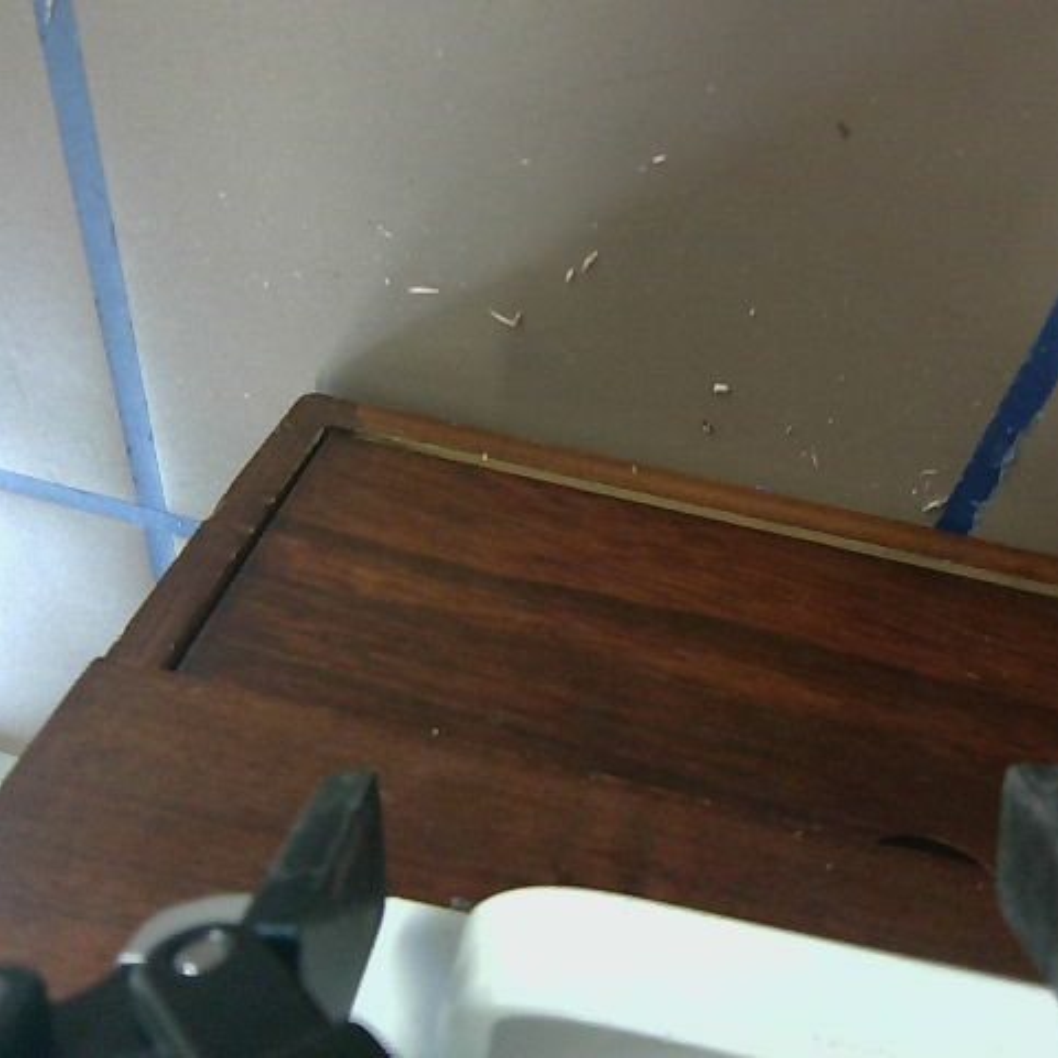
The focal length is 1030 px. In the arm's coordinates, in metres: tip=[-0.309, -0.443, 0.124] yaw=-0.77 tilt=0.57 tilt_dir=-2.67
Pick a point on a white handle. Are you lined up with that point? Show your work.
White handle: at (739, 970)
Going straight down, the gripper lands at: (772, 335)
Gap right in the image ≈ 0.011 m (as if seen from straight overhead; perspective puts the point's pixel left of the landing spot)
Gap up in the image ≈ -0.021 m
Image right, in the arm's axes = (cos(yaw), sin(yaw)) = (cos(-0.77), sin(-0.77)) = (0.718, -0.696)
Image up, in the arm's axes = (-sin(yaw), cos(yaw)) = (0.696, 0.718)
Move = gap right × image right + gap up × image up = 0.011 × (0.718, -0.696) + (-0.021) × (0.696, 0.718) = (-0.007, -0.023) m
New position = tip + move = (-0.309, -0.443) + (-0.007, -0.023) = (-0.316, -0.466) m
Distance to move = √((-0.007)² + (-0.023)²) = 0.024 m
Lined up (within 0.02 m)? 0.024 ≥ 0.02, so no
